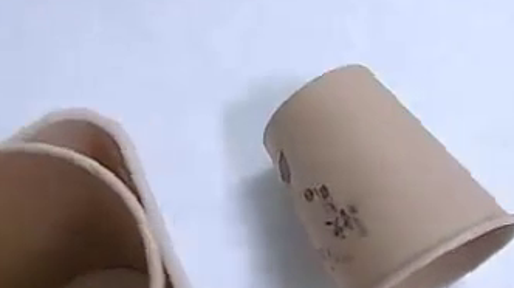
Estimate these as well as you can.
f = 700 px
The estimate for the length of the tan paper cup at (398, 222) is 10.5 centimetres.
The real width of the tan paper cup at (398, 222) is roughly 5.8 centimetres.
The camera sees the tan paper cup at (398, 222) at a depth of 24.5 centimetres.
